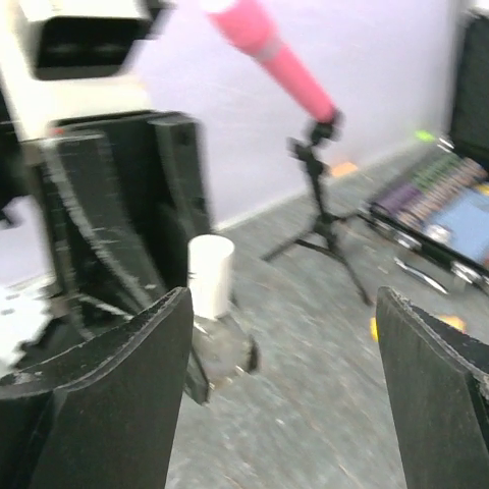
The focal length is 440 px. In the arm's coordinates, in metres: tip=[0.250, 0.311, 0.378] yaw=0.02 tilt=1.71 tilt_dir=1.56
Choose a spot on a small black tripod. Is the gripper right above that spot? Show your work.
Small black tripod: pixel (322, 131)
Where the gripper would land: below the image
Gap right in the image ≈ 0.012 m
Gap up in the image ≈ 0.390 m
Image right, in the arm's axes = (cos(yaw), sin(yaw)) = (cos(0.02), sin(0.02)) = (1.000, 0.020)
Image up, in the arm's axes = (-sin(yaw), cos(yaw)) = (-0.020, 1.000)
Move = gap right × image right + gap up × image up = 0.012 × (1.000, 0.020) + 0.390 × (-0.020, 1.000) = (0.004, 0.390) m
New position = tip + move = (0.250, 0.311) + (0.004, 0.390) = (0.254, 0.701) m
Length of the move = √(0.004² + 0.390²) = 0.390 m
Lined up (within 0.02 m)? 0.390 ≥ 0.02, so no
